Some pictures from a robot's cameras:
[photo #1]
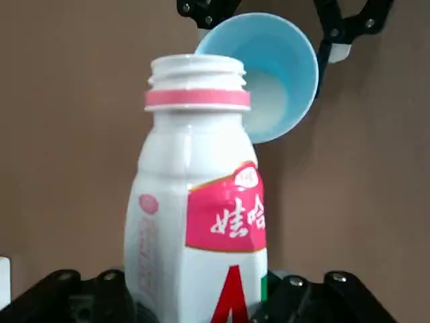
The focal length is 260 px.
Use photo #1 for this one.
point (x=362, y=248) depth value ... 22.4 cm
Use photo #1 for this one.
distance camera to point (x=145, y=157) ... 9.4 cm
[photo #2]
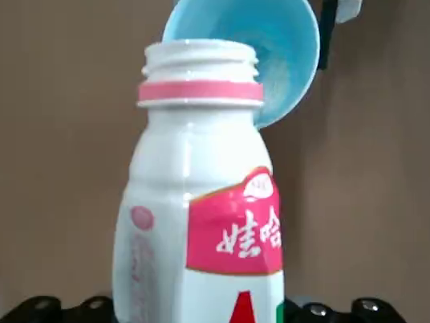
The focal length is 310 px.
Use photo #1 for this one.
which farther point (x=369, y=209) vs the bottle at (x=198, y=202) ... point (x=369, y=209)
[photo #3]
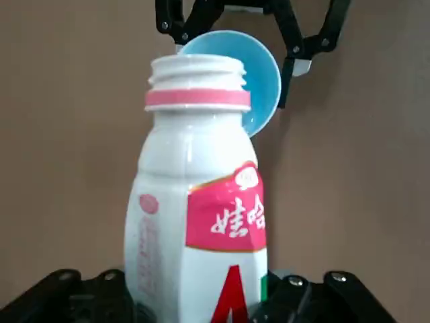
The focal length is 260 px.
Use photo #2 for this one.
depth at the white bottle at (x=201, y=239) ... 8.1 cm
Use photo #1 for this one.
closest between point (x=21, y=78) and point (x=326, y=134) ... point (x=326, y=134)
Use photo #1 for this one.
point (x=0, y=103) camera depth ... 27.1 cm
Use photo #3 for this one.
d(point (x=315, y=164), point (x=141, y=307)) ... 19.4 cm
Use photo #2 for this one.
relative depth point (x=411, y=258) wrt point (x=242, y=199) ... 13.4 cm
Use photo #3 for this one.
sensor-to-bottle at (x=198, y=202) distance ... 8.2 cm
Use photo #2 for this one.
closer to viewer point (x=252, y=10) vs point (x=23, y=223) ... point (x=252, y=10)
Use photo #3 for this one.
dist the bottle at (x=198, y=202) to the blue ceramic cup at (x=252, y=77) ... 11.8 cm
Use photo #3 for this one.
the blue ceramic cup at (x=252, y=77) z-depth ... 17.2 cm
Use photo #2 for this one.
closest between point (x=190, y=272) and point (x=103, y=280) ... point (x=190, y=272)
